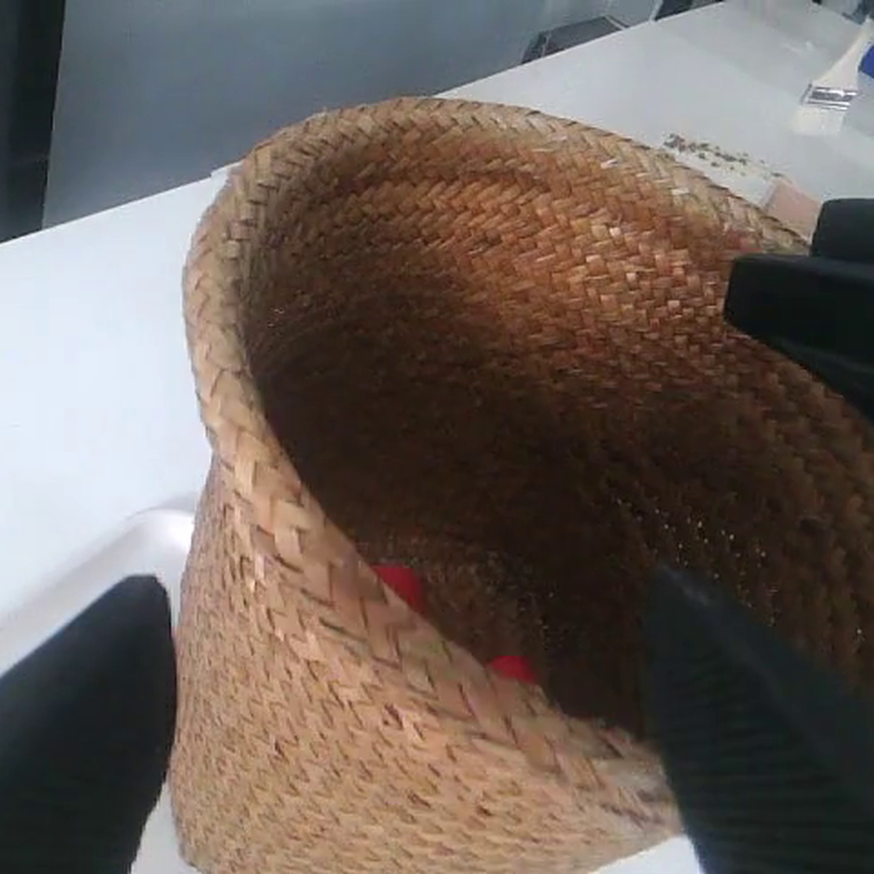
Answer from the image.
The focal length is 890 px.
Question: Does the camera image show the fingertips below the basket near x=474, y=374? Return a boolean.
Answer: True

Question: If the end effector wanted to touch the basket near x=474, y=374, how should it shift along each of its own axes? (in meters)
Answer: 0.033 to the right / 0.057 down / 0.272 forward

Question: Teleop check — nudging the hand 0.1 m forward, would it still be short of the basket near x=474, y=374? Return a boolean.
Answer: True

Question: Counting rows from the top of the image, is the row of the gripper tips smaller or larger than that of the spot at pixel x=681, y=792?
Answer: Smaller

